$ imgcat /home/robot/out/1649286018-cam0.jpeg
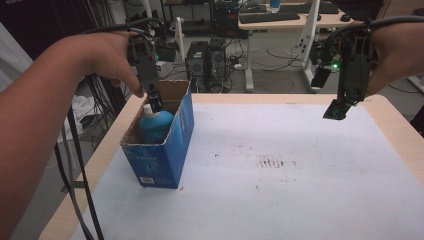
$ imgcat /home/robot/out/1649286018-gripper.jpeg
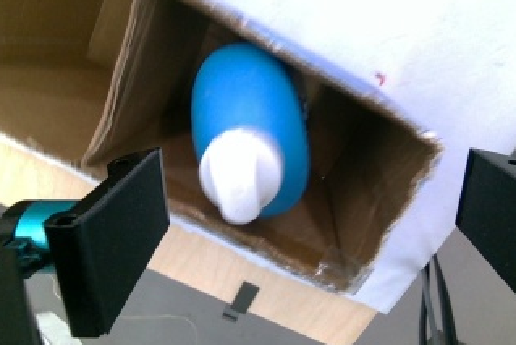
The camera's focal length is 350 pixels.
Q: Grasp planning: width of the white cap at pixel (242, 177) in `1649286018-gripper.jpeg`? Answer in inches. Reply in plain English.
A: For the white cap at pixel (242, 177) in `1649286018-gripper.jpeg`, the width is 1.2 in.
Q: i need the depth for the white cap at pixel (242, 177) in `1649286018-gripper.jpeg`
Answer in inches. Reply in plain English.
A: Measured from the camera, the white cap at pixel (242, 177) in `1649286018-gripper.jpeg` is 5.1 in away.
